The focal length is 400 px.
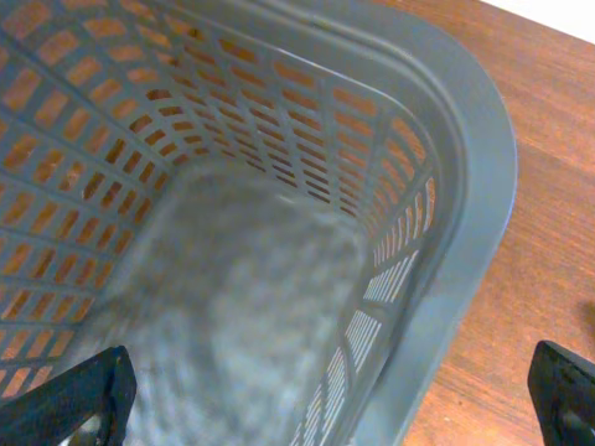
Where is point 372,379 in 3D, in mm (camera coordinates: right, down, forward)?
(25, 53, 133)

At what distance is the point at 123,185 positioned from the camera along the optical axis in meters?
0.382

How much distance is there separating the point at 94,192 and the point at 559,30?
526 mm

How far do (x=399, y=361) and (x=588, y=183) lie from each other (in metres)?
0.393

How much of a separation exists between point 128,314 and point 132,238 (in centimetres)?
7.6

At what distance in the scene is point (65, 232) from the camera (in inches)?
14.07

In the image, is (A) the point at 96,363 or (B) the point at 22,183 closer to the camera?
(A) the point at 96,363

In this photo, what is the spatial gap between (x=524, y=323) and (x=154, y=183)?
0.397 m

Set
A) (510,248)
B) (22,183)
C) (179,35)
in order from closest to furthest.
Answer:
(179,35) → (22,183) → (510,248)

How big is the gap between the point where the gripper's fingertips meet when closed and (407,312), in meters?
0.050

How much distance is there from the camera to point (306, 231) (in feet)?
1.339

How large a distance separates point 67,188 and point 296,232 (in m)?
0.200

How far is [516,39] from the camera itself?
44.9 cm

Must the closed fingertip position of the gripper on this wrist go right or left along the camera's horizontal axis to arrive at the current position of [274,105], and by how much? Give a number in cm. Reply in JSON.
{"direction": "left", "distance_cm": 2.2}

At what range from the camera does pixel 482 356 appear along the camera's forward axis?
0.379m

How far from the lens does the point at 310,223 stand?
409mm

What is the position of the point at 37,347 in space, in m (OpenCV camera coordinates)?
(-0.230, 0.111, 0.379)

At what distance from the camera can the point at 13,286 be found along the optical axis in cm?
32.0

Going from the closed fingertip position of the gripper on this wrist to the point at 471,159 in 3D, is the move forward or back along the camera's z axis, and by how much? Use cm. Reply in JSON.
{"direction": "forward", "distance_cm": 4.4}

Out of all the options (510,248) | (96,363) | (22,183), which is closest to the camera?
(96,363)

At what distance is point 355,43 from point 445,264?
0.096 m

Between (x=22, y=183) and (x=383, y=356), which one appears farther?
(x=22, y=183)

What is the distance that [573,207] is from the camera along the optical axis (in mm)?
395

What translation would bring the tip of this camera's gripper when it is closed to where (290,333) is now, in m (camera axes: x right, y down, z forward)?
(-0.014, 0.072, 0.293)

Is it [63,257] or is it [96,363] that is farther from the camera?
[63,257]

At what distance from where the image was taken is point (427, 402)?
1.245 feet

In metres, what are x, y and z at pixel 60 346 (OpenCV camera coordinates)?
(-0.227, 0.119, 0.407)
